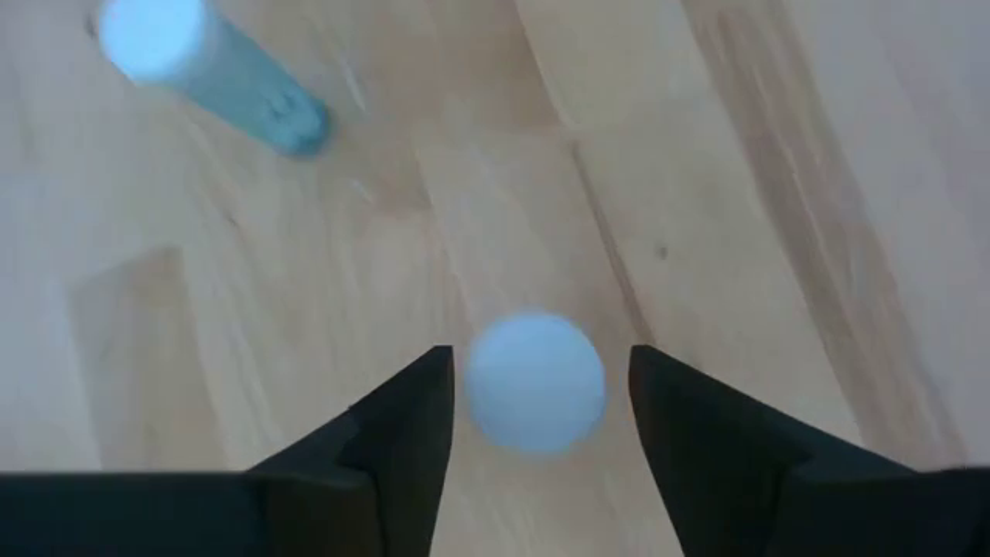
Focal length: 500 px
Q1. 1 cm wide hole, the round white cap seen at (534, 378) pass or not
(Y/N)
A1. N.

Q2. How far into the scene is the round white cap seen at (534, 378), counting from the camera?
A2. 3.5 in.

